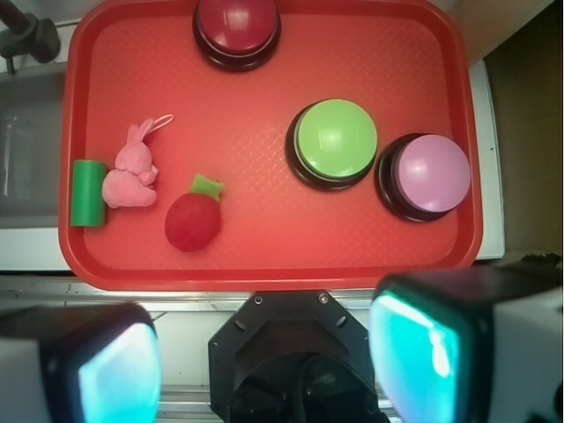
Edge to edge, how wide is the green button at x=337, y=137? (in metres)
Looks like 0.073 meters.
